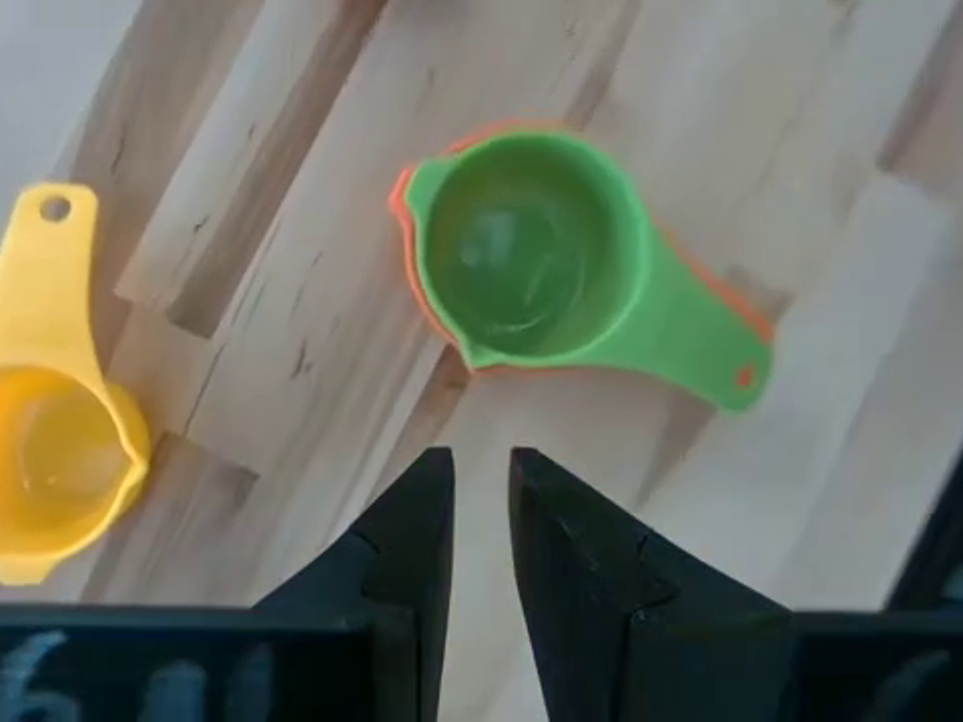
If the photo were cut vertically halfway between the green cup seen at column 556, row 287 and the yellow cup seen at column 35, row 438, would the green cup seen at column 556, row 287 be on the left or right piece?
Right
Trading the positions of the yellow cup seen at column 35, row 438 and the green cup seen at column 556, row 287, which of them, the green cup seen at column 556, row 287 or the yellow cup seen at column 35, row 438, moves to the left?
The green cup
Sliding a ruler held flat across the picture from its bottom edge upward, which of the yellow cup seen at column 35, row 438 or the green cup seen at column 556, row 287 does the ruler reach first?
The yellow cup
